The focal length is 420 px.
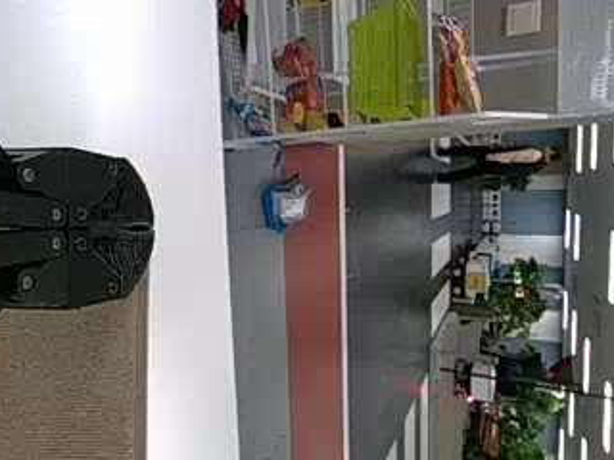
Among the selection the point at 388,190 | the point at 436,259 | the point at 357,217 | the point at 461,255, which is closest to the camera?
the point at 357,217

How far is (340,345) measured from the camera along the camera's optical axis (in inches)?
123.47

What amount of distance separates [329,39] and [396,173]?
9.460 feet

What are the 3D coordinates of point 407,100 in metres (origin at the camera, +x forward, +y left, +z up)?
(1.343, -0.323, 0.417)

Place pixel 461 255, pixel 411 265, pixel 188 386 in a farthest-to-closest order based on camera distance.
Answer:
pixel 461 255, pixel 411 265, pixel 188 386

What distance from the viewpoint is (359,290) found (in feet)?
11.705

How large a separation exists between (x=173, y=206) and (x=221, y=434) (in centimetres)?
31.4

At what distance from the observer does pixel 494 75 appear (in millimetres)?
1792

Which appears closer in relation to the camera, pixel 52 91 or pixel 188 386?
pixel 52 91

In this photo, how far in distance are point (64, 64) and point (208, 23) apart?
22.0cm

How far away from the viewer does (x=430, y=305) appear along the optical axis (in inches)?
251.98

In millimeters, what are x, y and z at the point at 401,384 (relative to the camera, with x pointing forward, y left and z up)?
(4898, -1108, -1811)

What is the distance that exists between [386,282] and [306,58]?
315.2 centimetres

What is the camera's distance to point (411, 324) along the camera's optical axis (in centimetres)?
527.9

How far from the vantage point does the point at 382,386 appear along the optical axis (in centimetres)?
416.4

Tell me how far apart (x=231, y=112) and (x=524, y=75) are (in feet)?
4.000

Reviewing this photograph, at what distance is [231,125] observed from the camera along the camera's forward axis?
1688 mm

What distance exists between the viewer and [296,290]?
2.499 metres

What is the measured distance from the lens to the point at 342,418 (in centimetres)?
319.4

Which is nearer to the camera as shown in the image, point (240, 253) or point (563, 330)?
point (240, 253)

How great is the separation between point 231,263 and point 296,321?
2.522ft

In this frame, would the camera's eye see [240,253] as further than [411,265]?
No

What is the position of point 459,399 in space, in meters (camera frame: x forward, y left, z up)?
(8.697, -3.158, -3.529)
